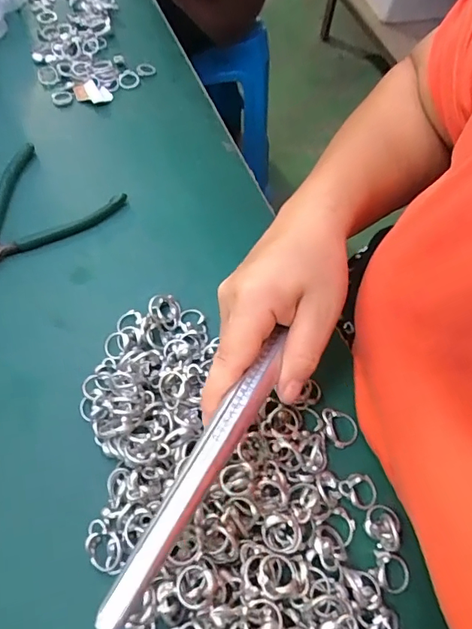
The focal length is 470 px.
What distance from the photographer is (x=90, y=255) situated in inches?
15.44

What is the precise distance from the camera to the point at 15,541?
0.927 ft

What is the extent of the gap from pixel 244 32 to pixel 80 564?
949 mm

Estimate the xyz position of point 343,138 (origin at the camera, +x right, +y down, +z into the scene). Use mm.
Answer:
(77, -126, 337)

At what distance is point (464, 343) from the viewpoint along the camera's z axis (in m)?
0.213

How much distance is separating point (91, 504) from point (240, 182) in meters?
0.303

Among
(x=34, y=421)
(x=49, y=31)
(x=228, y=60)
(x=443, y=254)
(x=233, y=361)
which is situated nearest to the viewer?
(x=443, y=254)

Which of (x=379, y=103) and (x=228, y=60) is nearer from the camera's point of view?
(x=379, y=103)

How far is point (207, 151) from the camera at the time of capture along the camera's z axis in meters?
0.458

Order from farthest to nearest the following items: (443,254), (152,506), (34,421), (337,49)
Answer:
(337,49) → (34,421) → (152,506) → (443,254)

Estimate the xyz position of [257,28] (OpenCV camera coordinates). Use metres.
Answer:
(0.041, -0.565, 0.911)

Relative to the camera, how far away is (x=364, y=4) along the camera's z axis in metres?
1.463

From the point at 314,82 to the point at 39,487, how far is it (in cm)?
156.2

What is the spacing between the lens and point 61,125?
46.1cm

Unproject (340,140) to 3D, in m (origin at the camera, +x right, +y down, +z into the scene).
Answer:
(0.074, -0.126, 0.337)

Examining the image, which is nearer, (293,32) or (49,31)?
(49,31)

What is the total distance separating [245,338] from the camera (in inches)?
9.94

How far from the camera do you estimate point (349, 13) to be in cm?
149.9

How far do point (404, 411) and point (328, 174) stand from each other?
0.157 m

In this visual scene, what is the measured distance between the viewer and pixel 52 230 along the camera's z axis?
38.9 centimetres

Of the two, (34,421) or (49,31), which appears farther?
(49,31)

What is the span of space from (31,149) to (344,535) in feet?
1.368

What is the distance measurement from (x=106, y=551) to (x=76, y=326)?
161 millimetres
